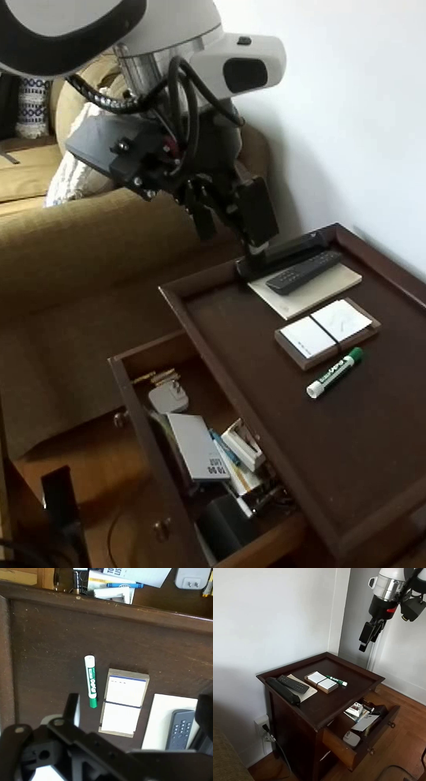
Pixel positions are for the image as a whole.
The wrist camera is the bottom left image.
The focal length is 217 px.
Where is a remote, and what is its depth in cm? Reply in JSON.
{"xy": [181, 731], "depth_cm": 45.3}
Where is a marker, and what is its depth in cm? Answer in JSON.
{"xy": [91, 681], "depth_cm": 43.9}
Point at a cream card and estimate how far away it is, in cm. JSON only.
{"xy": [159, 722], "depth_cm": 47.5}
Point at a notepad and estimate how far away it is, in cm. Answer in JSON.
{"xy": [125, 692], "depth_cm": 43.2}
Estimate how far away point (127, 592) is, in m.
0.43
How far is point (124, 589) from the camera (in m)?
0.42
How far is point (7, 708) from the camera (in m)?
0.49
